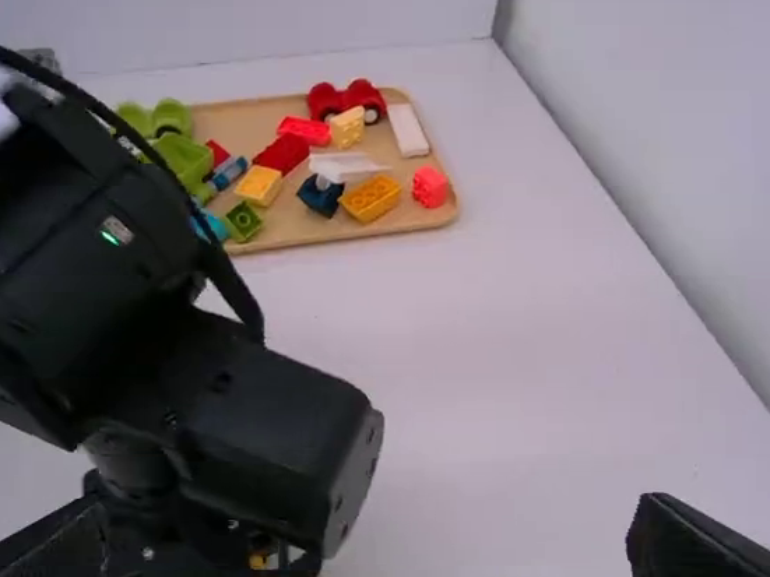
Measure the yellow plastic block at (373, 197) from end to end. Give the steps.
True size ≈ 5.9 cm
Edges: (350, 212), (397, 184)
Size in pixels = √((397 − 350)² + (212 − 184)²) = 55 px
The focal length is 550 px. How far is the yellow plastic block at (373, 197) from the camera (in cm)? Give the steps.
Depth = focal length × true size ÷ size in pixels = 550 × 5.9 ÷ 55 = 59.0 cm
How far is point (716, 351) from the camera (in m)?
0.490
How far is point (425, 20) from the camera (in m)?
0.801
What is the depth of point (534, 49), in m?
0.777
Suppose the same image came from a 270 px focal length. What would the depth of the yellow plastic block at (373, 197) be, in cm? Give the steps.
Depth = focal length × true size ÷ size in pixels = 270 × 5.9 ÷ 55 = 29.0 cm
